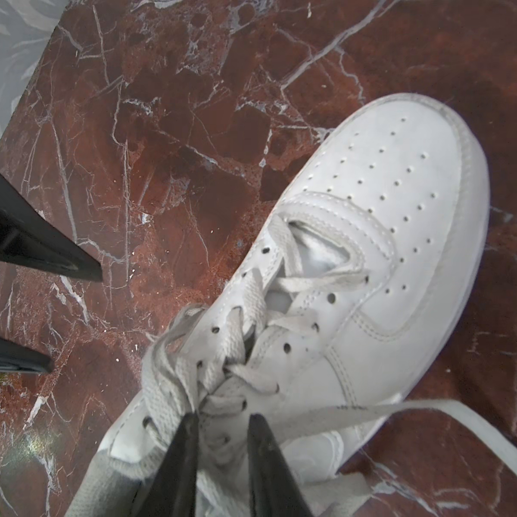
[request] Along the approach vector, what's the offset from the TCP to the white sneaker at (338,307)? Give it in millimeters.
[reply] 31 millimeters.
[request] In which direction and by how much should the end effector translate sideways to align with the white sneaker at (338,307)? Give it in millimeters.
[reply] 47 millimeters to the right.
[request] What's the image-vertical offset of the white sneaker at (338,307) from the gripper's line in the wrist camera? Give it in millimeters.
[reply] 21 millimeters up.
